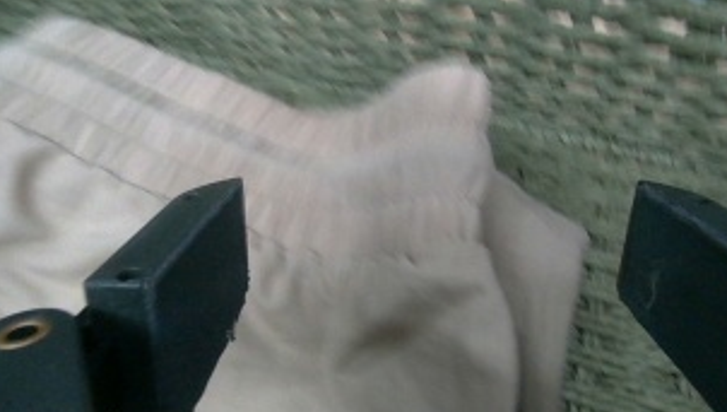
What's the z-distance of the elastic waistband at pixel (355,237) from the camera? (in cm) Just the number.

13.4

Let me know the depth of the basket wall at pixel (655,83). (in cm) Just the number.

14.7

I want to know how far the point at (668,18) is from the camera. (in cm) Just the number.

12.7

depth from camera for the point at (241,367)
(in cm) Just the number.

15.0

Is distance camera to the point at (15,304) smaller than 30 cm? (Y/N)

Y

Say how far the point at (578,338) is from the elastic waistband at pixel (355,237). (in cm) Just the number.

7.9

